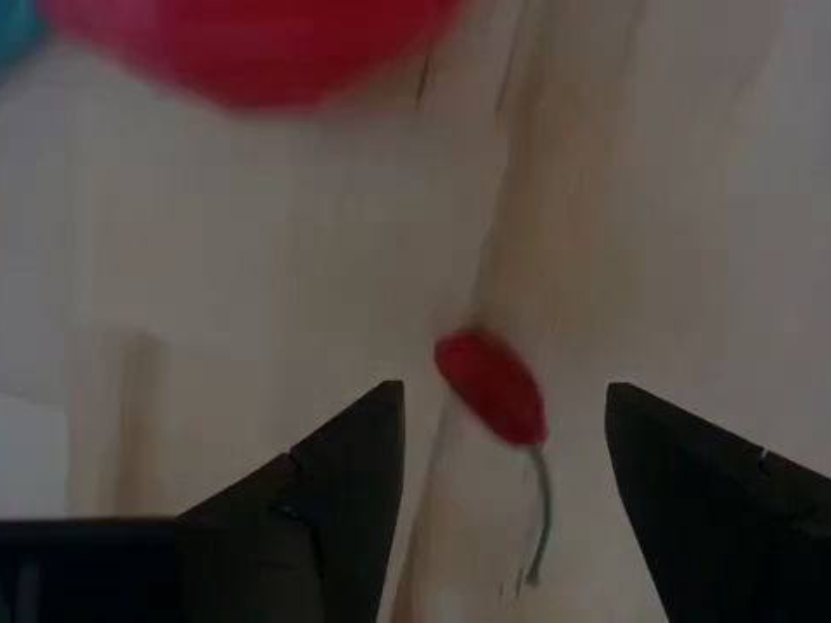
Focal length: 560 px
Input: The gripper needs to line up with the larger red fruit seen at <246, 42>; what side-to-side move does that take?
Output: left 41 millimetres
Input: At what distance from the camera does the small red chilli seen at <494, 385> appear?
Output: ~128 millimetres
